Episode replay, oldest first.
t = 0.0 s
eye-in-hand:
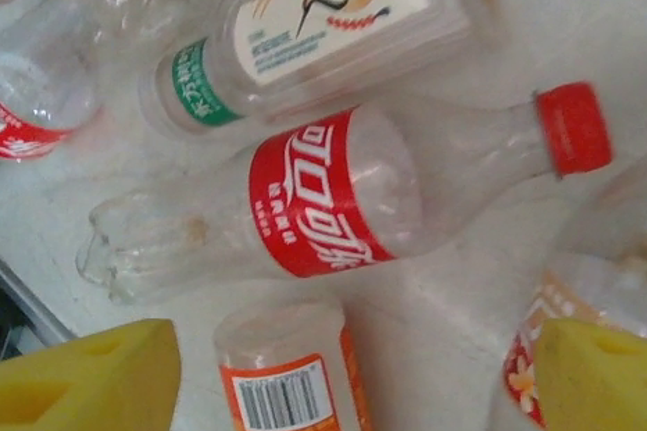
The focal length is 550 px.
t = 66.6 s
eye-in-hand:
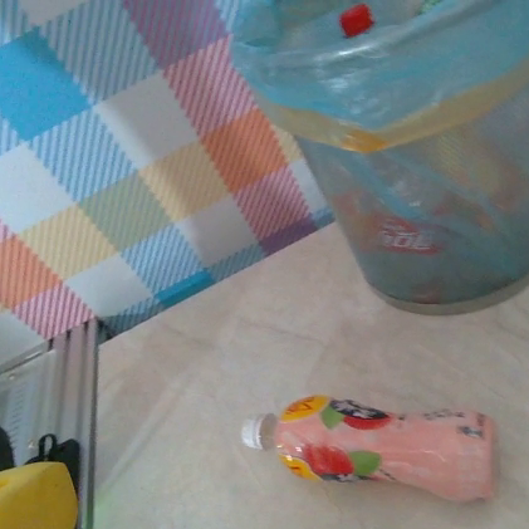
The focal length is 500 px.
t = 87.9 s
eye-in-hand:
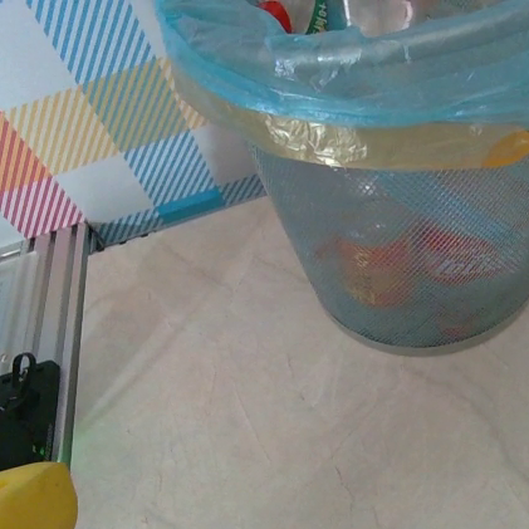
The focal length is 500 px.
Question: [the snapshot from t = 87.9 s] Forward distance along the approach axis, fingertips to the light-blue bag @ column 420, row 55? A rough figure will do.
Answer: Approx. 15 centimeters.

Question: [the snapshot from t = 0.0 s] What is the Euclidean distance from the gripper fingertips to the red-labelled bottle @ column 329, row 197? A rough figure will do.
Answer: Around 10 centimeters, I'd say.

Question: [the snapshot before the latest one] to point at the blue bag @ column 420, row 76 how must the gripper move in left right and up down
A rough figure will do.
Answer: Slide 6 centimeters to the right and 6 centimeters up.

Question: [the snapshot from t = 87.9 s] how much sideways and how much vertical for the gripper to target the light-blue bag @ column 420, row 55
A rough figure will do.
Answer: Move 4 centimeters to the right and 7 centimeters up.

